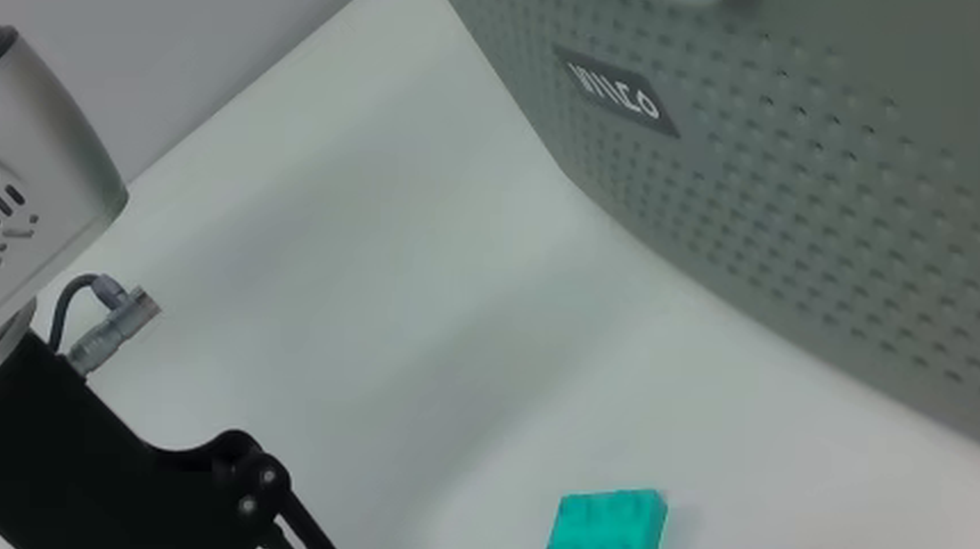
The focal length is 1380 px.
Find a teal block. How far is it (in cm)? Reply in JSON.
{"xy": [609, 534], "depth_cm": 39.2}
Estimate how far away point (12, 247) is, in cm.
29.0
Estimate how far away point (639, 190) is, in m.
0.425
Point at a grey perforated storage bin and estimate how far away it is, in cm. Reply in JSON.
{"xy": [826, 101], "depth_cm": 27.6}
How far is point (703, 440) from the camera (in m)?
0.411
